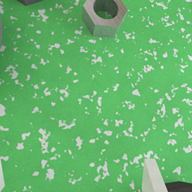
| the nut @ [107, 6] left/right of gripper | right |
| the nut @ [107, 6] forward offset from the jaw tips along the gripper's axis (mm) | 106 |
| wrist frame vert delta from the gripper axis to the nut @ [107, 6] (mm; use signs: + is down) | -96 |
